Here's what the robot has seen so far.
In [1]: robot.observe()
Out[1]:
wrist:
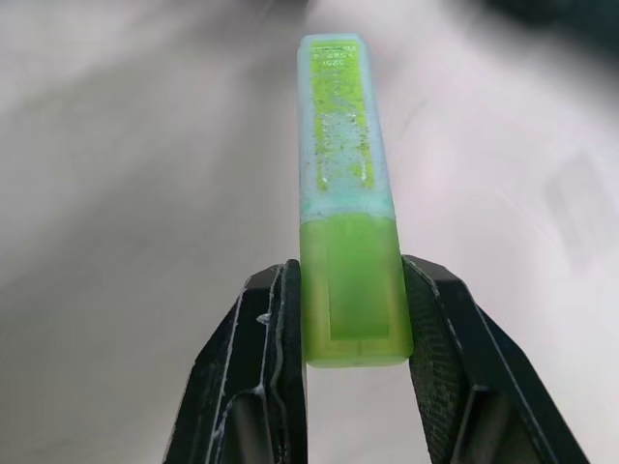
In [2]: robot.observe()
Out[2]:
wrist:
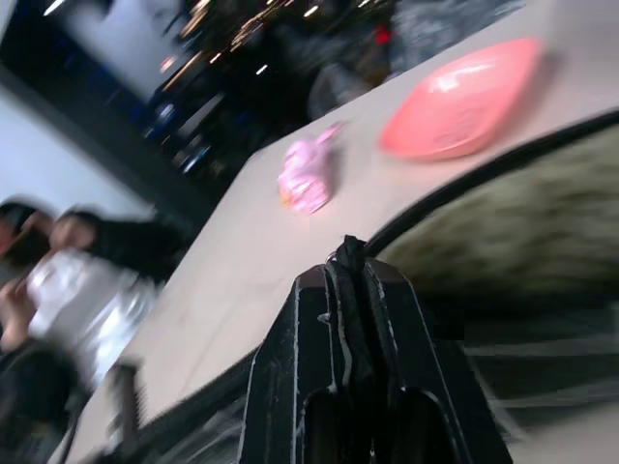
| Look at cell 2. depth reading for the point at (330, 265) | 9 cm |
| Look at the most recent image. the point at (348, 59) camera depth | 93 cm |
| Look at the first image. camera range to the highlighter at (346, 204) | 9 cm |
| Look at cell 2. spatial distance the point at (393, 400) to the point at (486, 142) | 32 cm |
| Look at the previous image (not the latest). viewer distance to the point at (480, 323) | 7 cm |
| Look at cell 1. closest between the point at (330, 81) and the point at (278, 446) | The point at (278, 446) |
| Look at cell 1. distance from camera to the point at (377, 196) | 10 cm |
